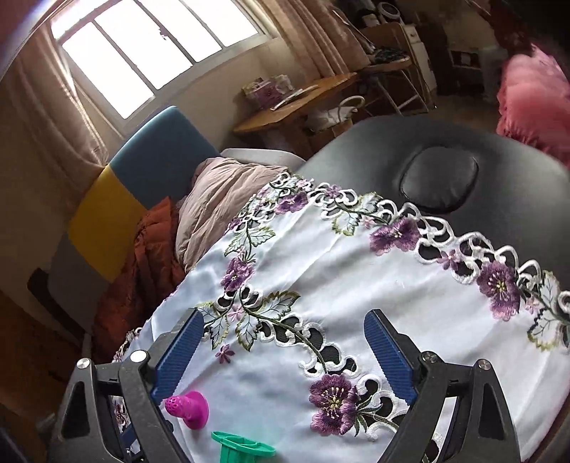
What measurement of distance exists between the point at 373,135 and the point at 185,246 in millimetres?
539

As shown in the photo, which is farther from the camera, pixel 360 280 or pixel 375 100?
pixel 375 100

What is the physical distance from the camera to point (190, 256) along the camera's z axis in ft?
1.738

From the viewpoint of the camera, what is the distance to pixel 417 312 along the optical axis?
6.72 inches

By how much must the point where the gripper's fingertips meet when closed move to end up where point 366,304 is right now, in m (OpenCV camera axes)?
(0.082, 0.019, 0.075)

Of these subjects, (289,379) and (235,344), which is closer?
(289,379)

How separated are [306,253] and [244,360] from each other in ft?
0.522

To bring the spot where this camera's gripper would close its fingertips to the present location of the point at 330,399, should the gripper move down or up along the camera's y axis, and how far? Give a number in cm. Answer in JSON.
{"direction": "down", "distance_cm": 10.1}

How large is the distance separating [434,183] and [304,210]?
0.667 ft

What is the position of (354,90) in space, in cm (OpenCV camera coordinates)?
(39.8, -88.8, 94.3)

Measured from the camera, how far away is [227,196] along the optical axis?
20.27 inches

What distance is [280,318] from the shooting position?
0.823ft

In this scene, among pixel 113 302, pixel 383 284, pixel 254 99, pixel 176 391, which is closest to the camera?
pixel 383 284

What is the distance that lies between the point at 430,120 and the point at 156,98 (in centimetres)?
124.8

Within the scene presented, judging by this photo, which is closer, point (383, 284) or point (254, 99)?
point (383, 284)

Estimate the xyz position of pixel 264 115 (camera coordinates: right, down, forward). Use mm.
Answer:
(-92, -634, 896)

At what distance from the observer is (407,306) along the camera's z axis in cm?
17.9

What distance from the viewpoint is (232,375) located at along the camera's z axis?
0.232m

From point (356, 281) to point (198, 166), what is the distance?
793 mm

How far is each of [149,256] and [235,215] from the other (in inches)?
13.05

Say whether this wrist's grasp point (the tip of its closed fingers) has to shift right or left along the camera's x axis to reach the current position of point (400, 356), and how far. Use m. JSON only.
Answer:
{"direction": "right", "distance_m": 0.045}

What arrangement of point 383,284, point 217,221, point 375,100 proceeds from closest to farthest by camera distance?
point 383,284 → point 217,221 → point 375,100

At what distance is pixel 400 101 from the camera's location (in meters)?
1.265

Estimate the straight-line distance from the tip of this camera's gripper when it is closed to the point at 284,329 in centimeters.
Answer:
12.4

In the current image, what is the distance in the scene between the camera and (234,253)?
0.370 meters

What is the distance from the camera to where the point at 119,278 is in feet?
2.280

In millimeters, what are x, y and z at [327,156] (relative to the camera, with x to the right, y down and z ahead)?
(89, -190, 414)
